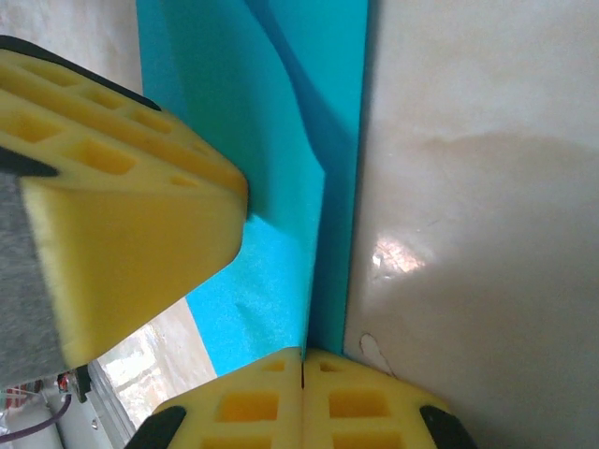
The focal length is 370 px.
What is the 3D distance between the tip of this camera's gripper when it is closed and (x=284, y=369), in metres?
0.017

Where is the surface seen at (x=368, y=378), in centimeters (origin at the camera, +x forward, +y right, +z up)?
(7.4, 1.4, -3.0)

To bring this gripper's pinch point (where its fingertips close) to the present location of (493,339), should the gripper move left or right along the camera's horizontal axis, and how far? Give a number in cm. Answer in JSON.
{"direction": "right", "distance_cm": 3.0}

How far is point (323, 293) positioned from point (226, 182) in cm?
3.4

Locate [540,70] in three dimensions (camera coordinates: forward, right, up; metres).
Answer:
(0.047, 0.031, 0.020)

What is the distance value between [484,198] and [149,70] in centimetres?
11.0

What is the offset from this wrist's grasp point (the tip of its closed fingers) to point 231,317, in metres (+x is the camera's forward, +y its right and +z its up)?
(0.021, -0.022, 0.008)

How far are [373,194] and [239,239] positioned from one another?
3.1cm

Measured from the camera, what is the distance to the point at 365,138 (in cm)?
6.8

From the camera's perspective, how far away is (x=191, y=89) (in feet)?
0.331

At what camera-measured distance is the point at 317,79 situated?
0.070 meters

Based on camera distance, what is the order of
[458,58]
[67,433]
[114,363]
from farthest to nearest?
[67,433] > [114,363] > [458,58]

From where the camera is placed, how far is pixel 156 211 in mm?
63

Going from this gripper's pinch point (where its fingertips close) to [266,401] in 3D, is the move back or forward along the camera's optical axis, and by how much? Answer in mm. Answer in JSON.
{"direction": "back", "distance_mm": 22}

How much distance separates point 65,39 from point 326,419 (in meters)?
0.215

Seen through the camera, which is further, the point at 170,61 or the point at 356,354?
the point at 170,61

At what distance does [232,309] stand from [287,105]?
6.5cm

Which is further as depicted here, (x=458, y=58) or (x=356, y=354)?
(x=356, y=354)

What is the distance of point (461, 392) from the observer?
0.065 m

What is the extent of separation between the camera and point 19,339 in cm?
5.8

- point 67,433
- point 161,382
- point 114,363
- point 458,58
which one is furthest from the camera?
point 67,433

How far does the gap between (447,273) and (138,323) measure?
57 mm

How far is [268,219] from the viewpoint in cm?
8.9

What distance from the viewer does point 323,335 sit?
0.280ft

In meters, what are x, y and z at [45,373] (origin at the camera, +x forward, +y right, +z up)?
(0.062, -0.043, -0.025)

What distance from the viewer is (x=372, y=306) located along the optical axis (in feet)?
0.248
